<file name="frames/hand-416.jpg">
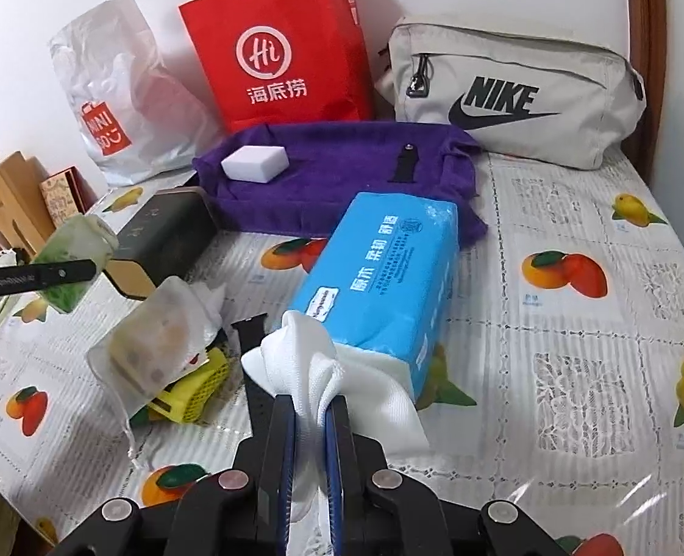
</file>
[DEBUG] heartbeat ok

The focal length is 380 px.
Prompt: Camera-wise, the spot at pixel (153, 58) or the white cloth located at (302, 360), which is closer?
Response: the white cloth located at (302, 360)

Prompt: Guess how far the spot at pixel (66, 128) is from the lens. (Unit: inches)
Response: 28.2 inches

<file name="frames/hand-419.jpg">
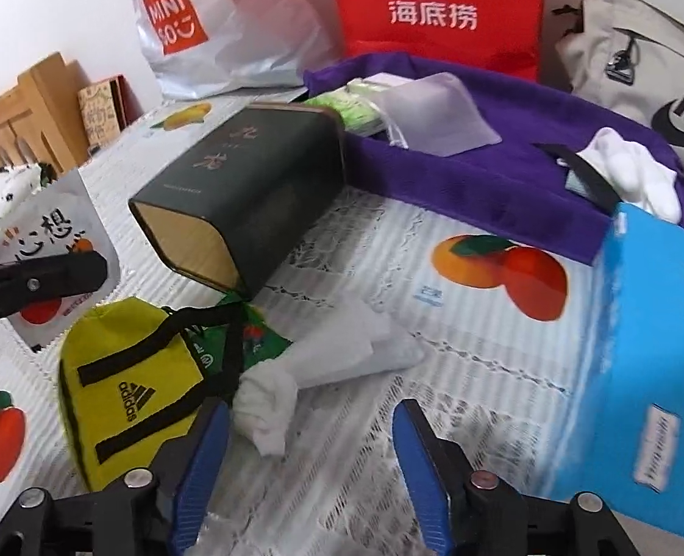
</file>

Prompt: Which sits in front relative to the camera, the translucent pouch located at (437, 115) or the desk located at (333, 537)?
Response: the desk

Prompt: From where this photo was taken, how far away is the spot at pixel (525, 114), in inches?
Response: 12.8 inches

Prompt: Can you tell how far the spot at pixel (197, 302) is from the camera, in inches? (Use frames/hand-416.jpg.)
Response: 11.3 inches

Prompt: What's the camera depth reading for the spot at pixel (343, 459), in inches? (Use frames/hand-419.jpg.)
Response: 5.7 inches

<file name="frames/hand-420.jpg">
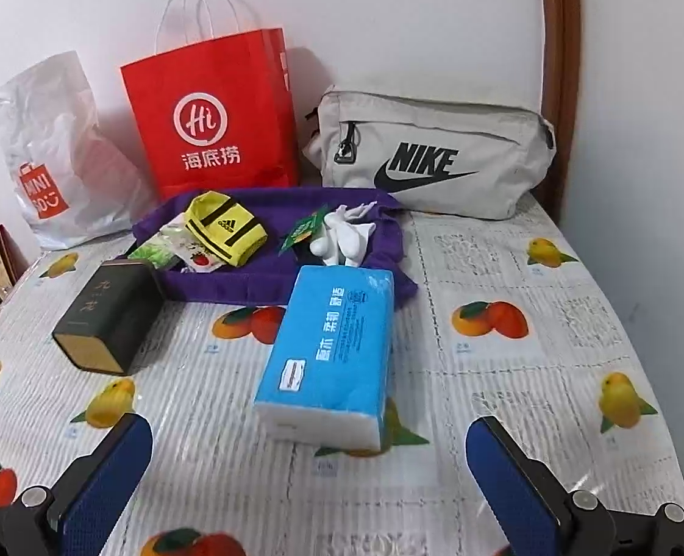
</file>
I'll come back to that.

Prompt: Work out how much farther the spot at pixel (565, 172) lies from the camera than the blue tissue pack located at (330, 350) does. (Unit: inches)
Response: 14.1 inches

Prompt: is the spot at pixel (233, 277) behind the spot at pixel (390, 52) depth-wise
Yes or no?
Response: no

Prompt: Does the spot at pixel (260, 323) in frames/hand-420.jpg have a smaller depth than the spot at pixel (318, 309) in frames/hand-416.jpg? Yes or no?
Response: no

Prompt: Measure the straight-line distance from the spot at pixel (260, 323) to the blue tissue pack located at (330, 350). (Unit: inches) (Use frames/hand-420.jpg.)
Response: 5.2 inches

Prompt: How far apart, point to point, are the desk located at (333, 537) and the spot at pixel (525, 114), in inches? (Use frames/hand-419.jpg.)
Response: 15.2 inches

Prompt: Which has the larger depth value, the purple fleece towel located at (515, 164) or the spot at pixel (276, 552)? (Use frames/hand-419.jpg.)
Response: the purple fleece towel located at (515, 164)

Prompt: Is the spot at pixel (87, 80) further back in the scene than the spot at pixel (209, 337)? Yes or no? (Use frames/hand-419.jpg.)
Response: yes

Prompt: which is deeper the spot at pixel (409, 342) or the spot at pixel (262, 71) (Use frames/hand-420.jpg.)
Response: the spot at pixel (262, 71)

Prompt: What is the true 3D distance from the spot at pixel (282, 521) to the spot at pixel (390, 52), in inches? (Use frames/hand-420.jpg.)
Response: 26.1 inches

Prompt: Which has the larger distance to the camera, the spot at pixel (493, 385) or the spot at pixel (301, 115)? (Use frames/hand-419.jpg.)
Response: the spot at pixel (301, 115)

